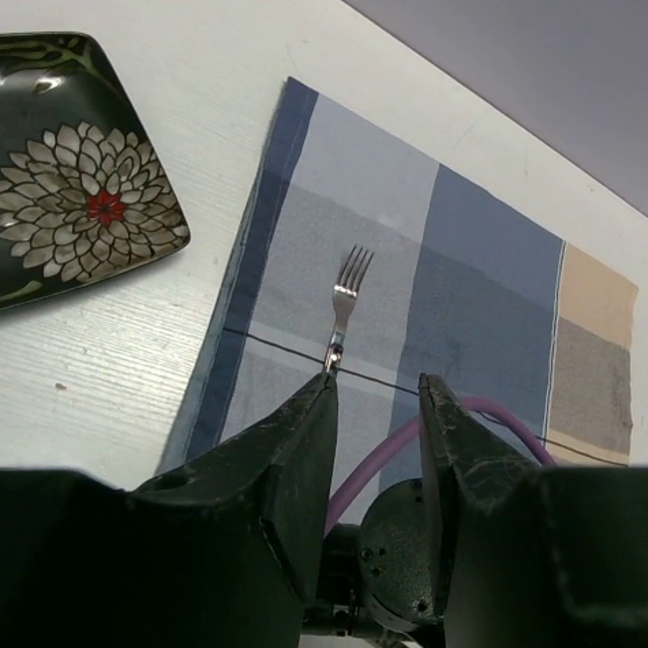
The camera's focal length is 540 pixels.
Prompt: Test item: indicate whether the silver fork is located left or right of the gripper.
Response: left

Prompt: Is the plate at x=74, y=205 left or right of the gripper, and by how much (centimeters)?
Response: left by 24.1

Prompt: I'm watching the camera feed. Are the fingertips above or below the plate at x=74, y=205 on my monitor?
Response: below

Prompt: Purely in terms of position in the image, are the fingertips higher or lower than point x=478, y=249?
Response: lower

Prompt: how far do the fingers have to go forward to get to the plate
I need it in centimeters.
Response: 24.2

